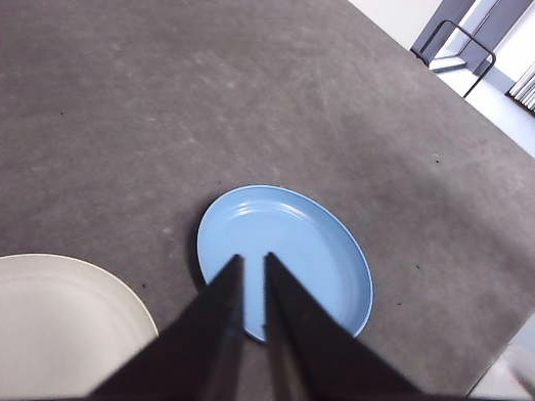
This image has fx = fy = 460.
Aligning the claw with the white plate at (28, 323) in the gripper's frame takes 19 centimetres to the left and 19 centimetres down.
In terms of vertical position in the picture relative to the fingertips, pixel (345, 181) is further up.
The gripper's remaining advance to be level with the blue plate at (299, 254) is 35 centimetres.
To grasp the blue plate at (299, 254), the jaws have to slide right.
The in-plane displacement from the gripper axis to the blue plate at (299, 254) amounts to 5 centimetres to the right and 22 centimetres down.
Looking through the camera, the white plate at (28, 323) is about 38 centimetres away.
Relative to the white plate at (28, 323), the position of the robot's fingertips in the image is higher.
